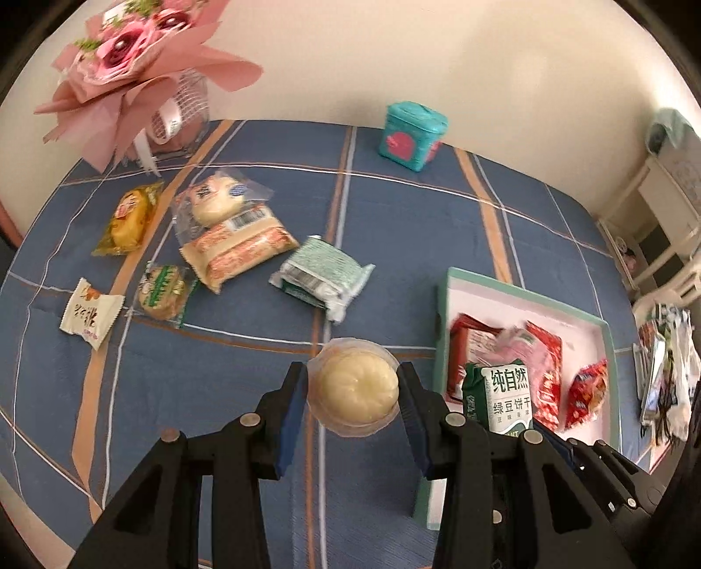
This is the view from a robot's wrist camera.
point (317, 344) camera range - 22.5 cm
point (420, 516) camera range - 15.2 cm
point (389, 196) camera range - 31.8 cm
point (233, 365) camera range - 20.5 cm
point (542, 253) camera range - 32.6 cm
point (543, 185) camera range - 44.8 cm
